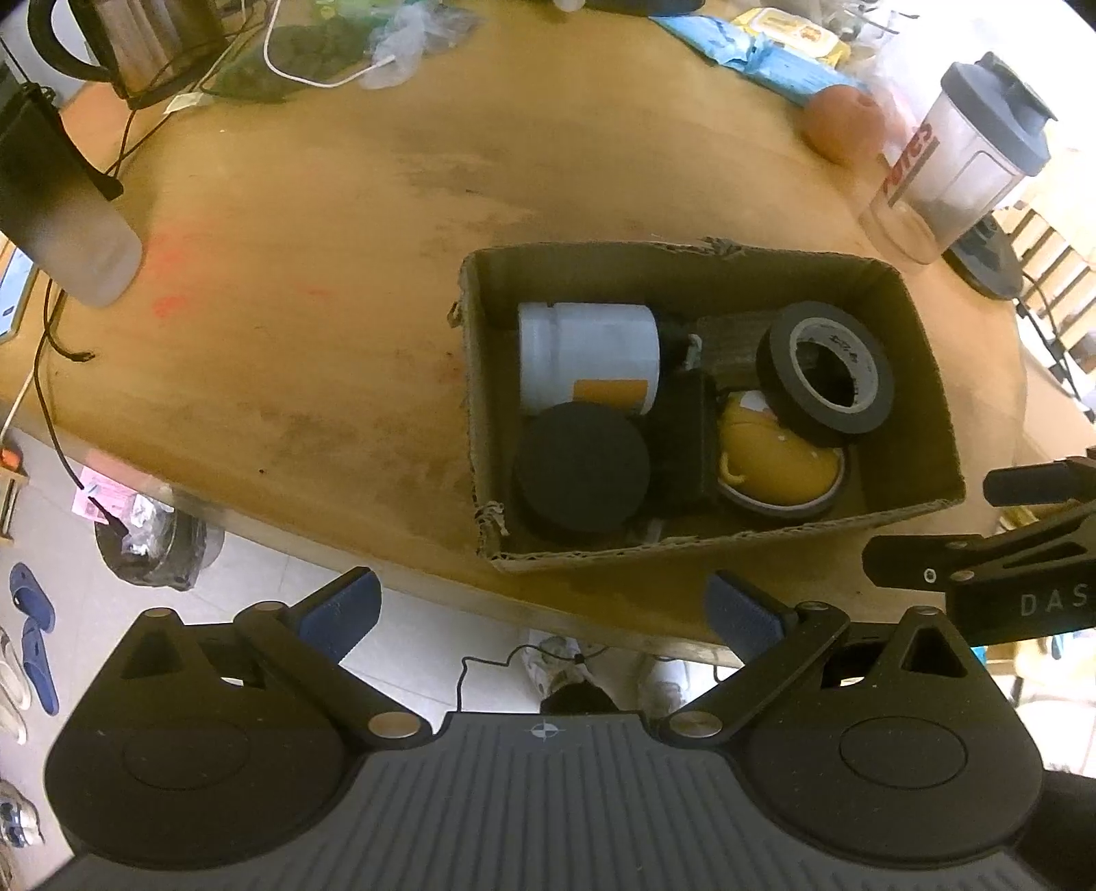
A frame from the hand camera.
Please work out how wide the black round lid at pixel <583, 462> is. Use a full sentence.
The estimated width of the black round lid at pixel <583, 462> is 5.7cm.
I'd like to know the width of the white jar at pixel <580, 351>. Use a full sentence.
In reality, the white jar at pixel <580, 351> is 6.1cm wide.
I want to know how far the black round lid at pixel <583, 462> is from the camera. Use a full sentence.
In camera coordinates, the black round lid at pixel <583, 462> has a depth of 21.0cm.
